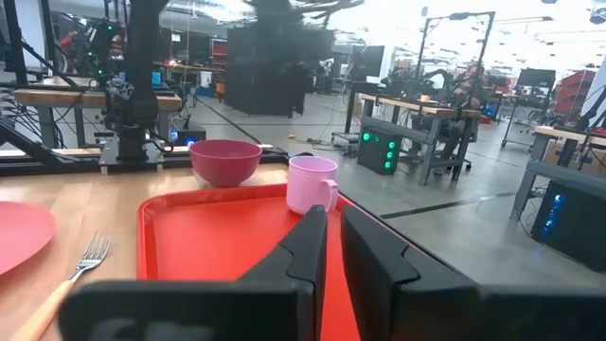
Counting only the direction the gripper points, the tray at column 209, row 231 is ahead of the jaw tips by 0.31 m.
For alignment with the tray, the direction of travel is left.
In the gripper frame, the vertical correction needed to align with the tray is 0.20 m down.
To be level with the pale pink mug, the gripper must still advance 0.39 m.
